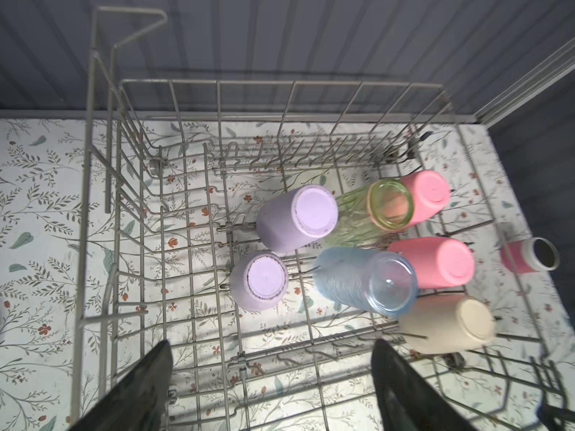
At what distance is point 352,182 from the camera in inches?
20.53

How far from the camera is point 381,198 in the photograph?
0.304 meters

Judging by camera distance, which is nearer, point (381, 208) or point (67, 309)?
point (381, 208)

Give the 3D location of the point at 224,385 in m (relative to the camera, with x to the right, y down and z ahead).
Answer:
(-0.096, 0.237, 0.354)

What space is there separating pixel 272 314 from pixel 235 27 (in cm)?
43.2

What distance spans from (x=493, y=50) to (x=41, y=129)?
0.868 metres

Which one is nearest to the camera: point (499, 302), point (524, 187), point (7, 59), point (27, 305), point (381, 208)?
point (381, 208)

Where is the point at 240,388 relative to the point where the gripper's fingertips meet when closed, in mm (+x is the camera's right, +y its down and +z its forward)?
(-64, 193, 265)

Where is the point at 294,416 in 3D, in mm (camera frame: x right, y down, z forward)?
(8, 284, 366)

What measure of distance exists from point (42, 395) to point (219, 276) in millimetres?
269

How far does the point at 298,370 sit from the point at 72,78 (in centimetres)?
59.5

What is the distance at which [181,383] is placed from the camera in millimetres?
342

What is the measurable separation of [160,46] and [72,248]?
33.3 centimetres

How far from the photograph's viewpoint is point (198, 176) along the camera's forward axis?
0.444 m

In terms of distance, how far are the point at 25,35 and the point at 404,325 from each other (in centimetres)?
69.3

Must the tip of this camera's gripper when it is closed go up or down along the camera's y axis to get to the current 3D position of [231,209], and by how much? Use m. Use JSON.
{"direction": "up", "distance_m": 0.060}

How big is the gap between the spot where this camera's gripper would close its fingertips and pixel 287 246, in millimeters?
245

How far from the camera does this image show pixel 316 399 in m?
0.380

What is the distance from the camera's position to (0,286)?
0.322 m

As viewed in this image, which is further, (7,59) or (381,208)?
(7,59)

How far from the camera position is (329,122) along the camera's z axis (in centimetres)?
55.9

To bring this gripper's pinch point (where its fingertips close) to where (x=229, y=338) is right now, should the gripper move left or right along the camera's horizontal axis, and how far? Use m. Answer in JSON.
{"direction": "left", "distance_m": 0.086}

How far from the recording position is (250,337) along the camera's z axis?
1.257ft

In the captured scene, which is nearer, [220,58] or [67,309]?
[67,309]

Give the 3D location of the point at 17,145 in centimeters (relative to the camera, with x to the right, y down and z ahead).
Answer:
(-46.5, -11.3, 38.3)

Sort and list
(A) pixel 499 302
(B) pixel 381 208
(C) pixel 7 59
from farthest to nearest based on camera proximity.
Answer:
(A) pixel 499 302, (C) pixel 7 59, (B) pixel 381 208

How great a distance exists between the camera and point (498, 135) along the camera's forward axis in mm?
689
